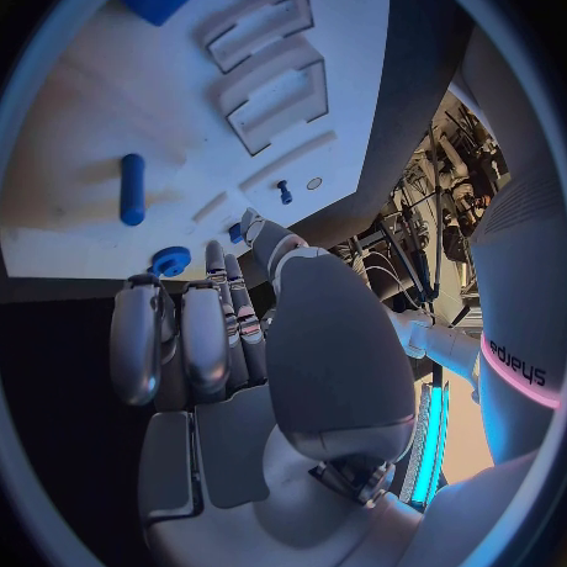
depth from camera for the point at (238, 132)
Looks like 9.2 cm.

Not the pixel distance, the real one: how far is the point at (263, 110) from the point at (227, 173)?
About 7.1 cm.

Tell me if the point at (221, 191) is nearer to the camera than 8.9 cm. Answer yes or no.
no

